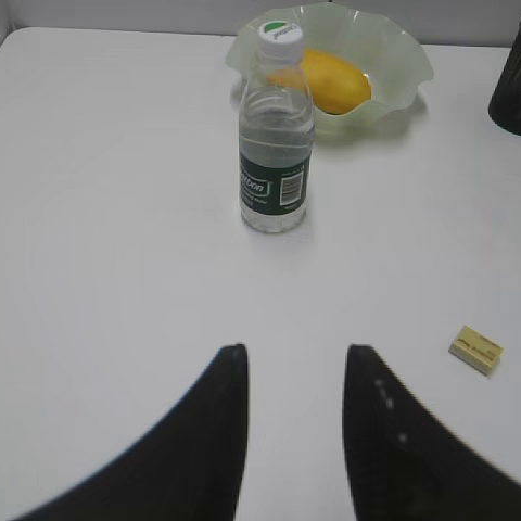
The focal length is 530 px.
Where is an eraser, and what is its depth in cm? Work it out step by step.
Pixel: (475, 350)
Opposite edges: (468, 364), (485, 337)
Size in pixels = √((485 - 468)² + (364 - 337)²) = 32 px
True size ≈ 2.4 cm
Distance from the camera = focal length × true size / size in pixels = 530 × 2.4 / 32 = 39.8 cm
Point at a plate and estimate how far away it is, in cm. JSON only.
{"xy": [403, 76], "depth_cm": 60.4}
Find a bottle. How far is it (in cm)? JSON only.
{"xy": [276, 152], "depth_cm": 40.1}
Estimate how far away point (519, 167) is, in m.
0.550
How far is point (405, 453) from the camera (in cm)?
7.6
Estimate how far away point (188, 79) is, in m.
0.624
